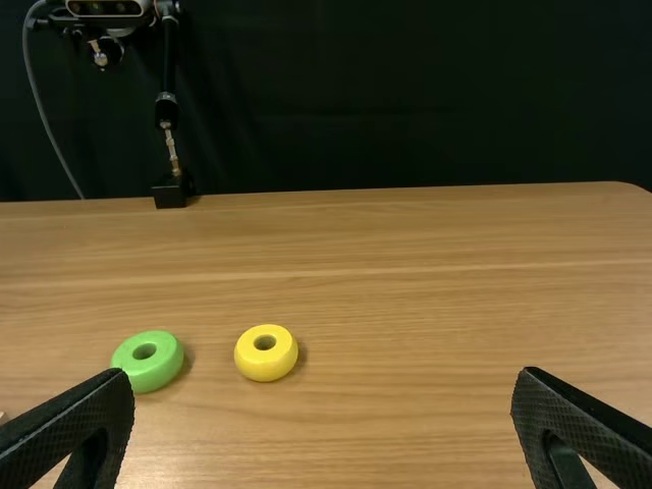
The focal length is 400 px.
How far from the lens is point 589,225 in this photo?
49.3 centimetres

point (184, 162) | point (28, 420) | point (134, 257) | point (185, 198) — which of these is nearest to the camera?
point (28, 420)

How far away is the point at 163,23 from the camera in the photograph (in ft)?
1.967

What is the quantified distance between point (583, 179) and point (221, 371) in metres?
0.737

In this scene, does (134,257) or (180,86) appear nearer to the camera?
(134,257)

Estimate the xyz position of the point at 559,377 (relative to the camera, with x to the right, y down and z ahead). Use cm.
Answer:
(17.9, 9.8, 29.2)

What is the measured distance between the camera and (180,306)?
1.264 ft

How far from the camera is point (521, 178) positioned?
0.729m

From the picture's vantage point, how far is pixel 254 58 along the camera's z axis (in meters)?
0.639

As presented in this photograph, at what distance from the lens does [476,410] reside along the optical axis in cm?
27.1

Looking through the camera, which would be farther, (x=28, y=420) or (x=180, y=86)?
(x=180, y=86)

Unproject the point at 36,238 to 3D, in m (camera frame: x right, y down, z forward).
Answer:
(-0.378, -0.010, 0.521)

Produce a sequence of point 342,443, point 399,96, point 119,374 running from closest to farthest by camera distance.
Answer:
point 119,374 < point 342,443 < point 399,96

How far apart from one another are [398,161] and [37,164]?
0.663 metres

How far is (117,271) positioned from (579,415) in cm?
46.2

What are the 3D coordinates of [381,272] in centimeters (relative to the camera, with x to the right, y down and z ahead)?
(6.6, 2.8, 42.2)

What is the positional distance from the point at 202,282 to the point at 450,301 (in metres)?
0.252

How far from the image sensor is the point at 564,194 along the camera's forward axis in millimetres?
581

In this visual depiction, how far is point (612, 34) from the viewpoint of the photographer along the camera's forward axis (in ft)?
1.993

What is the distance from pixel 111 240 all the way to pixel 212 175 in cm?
27.4

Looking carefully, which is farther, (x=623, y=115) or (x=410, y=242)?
(x=623, y=115)

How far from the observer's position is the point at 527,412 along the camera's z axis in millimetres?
88

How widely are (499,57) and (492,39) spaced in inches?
1.22
